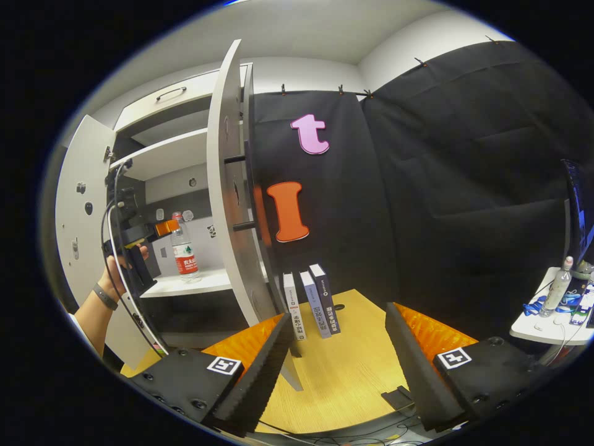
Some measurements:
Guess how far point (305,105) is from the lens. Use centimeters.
~94.6 cm.
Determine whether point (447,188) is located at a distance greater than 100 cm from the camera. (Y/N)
N.
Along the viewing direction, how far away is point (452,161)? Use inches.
~24.3 in.
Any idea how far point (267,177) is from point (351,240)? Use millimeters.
~541 mm.
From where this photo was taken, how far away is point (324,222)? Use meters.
~0.951 m.
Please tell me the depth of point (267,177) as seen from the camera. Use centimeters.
~90.5 cm.
